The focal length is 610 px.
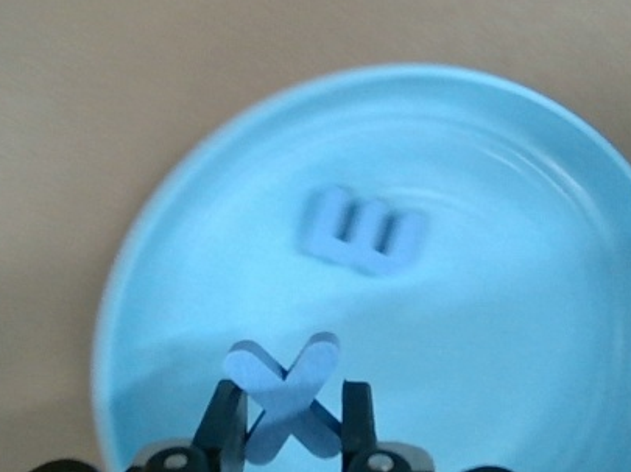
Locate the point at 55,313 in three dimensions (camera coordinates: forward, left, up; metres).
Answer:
(0.208, 0.088, -0.026)

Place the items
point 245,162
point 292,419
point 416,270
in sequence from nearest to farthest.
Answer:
point 292,419, point 245,162, point 416,270

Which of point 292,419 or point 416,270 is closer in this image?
point 292,419

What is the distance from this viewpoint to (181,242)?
19.4cm

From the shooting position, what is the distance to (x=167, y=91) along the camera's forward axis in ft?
0.661

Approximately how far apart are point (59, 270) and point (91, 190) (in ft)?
0.095

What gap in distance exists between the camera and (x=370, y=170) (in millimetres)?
206

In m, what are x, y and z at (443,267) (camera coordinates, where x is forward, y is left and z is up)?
(0.215, -0.046, -0.011)

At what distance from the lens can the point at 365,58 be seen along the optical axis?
0.679 ft

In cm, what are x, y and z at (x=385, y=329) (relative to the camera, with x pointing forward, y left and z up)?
(21.6, -2.5, -3.3)

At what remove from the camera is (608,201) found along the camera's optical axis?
0.670 ft

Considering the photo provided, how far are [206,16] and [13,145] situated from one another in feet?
0.251

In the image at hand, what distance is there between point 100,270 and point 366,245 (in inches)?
3.57

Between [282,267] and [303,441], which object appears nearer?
[303,441]

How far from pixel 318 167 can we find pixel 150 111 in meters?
0.059

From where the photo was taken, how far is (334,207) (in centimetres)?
20.2

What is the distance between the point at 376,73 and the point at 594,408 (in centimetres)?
14.9

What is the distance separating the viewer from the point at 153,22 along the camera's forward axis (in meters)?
0.198

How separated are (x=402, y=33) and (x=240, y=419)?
0.450 feet

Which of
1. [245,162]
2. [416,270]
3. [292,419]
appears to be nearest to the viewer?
[292,419]

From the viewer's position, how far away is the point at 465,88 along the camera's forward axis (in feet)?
0.617

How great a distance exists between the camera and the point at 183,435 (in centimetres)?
20.8
